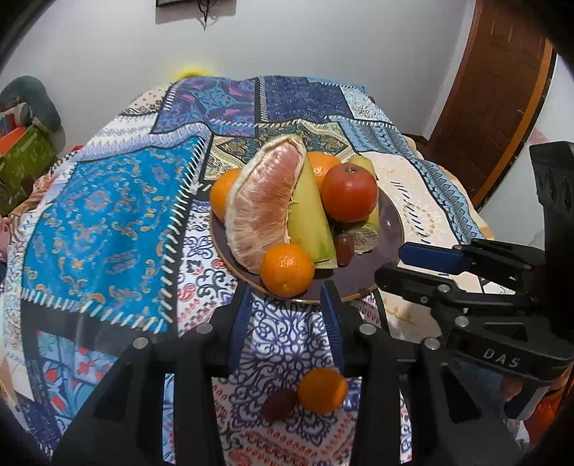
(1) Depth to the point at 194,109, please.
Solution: Its depth is about 31.5 centimeters.
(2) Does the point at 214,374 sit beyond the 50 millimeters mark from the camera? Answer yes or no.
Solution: yes
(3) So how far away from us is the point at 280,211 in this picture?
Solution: The camera is 15.9 centimeters from the point at 280,211.
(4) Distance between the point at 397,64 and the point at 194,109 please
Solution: That's roughly 161.6 centimeters.
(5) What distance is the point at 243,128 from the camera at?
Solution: Looks like 35.2 centimeters.
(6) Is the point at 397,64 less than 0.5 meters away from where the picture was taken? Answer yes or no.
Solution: no
